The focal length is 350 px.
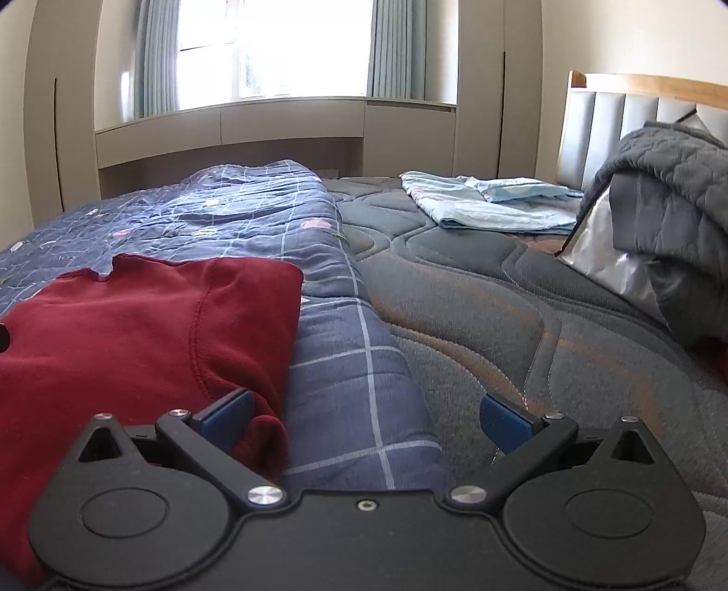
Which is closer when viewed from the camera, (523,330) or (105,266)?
(523,330)

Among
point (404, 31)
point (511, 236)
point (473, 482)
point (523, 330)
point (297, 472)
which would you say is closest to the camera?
point (473, 482)

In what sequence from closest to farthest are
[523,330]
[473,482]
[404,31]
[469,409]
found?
[473,482] → [469,409] → [523,330] → [404,31]

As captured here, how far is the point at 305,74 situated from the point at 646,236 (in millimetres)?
2091

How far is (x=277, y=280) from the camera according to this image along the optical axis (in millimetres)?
225

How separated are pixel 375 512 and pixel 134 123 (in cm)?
187.7

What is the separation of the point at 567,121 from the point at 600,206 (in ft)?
3.660

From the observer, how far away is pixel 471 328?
1.004 ft

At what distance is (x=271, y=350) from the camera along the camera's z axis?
18.5cm

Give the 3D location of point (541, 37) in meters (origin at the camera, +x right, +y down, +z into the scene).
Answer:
(1.010, -1.509, 1.384)

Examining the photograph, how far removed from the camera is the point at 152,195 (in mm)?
892

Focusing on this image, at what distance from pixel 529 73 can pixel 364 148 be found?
3.508 feet

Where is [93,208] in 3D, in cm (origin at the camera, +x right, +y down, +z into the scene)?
(-87.2, -29.0, 83.8)

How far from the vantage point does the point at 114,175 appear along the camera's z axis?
1.450 metres

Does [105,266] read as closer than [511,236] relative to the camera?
Yes

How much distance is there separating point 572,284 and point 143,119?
1.813m

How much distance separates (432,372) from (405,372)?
0.065m

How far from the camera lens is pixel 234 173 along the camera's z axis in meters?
0.943

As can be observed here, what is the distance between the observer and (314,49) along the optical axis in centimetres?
173.0

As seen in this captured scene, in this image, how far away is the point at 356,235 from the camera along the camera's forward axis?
557 millimetres

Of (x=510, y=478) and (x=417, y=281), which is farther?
(x=417, y=281)

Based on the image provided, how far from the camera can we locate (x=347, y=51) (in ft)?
5.787

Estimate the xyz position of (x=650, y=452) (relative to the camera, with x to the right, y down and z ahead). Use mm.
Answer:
(70, 38, 56)
